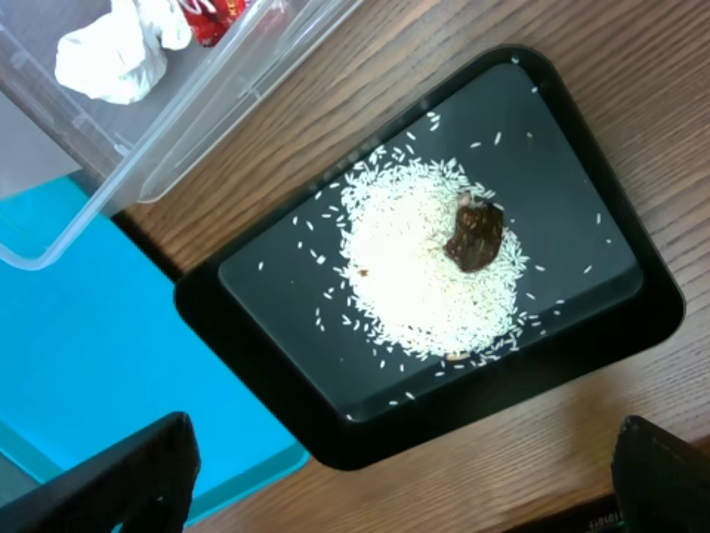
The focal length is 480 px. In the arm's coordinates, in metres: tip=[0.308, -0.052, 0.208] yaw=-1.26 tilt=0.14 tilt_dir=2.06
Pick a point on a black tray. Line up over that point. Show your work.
Black tray: at (363, 409)
Spot straight below the gripper: (454, 167)
Offset right in the image ~ -0.064 m
Offset up in the image ~ -0.199 m
Image right, in the arm's axes = (cos(yaw), sin(yaw)) = (cos(-1.26), sin(-1.26)) = (0.306, -0.952)
Image up, in the arm's axes = (-sin(yaw), cos(yaw)) = (0.952, 0.306)
Move = offset right * image right + offset up * image up = -0.064 * (0.306, -0.952) + (-0.199) * (0.952, 0.306) = (-0.209, 0.000) m
Goal = tip + move = (0.308, -0.052) + (-0.209, 0.000) = (0.099, -0.052) m
Length of the move = sqrt((-0.209)**2 + 0.000**2) = 0.209 m
Already lined up (within 0.02 m)? 0.209 >= 0.02, so no
